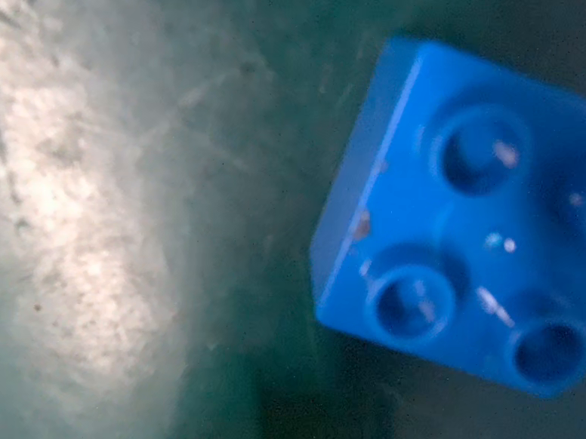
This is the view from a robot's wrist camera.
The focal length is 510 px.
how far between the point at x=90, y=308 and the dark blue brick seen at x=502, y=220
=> 0.06 m.
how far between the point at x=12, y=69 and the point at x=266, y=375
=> 0.06 m.
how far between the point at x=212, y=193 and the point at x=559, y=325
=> 0.05 m.
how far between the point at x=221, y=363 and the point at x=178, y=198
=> 0.03 m.
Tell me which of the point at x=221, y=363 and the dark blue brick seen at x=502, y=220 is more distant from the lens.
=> The point at x=221, y=363.
